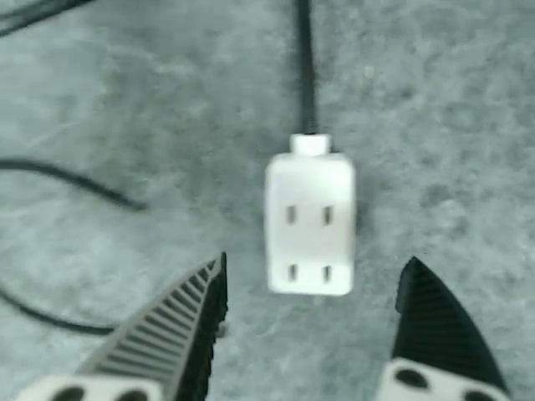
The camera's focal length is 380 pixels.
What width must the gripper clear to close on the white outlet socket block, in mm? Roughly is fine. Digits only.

34

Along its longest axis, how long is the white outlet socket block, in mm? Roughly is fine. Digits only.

64

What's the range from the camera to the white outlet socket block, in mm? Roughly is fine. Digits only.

144

